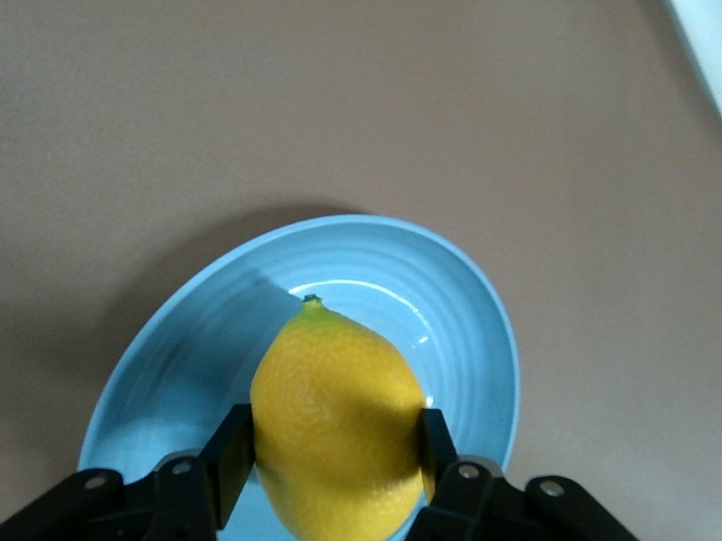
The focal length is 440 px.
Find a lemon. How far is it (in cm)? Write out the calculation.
Position in the image: (336, 397)
Opposite edges: (253, 418), (417, 418)
Apparent size = 417 - 253 = 164 px
Actual size ≈ 5.7 cm
Distance = focal length · actual size / apparent size = 440 · 5.7 / 164 = 15.3 cm
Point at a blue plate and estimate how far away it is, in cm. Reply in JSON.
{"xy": [387, 273], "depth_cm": 19.8}
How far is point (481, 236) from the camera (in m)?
0.239
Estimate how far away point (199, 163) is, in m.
0.164
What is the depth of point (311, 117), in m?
0.183
